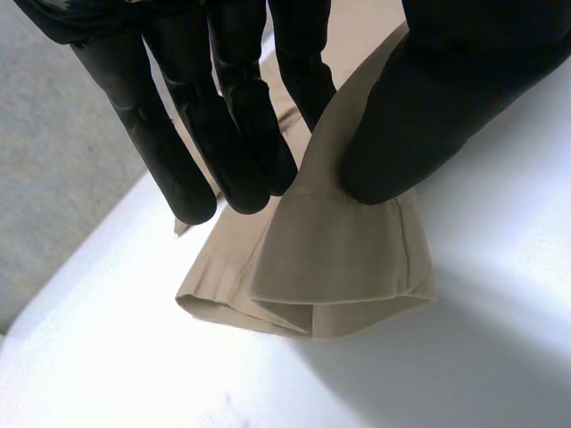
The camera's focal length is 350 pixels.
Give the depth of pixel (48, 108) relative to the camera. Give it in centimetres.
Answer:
59.2 centimetres.
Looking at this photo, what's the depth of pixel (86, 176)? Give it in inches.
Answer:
25.3 inches.
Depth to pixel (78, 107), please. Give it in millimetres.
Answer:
612 millimetres.
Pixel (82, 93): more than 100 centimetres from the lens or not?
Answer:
No.
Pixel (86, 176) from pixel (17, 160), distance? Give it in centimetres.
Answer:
10.6 centimetres.
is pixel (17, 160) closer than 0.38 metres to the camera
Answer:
No.
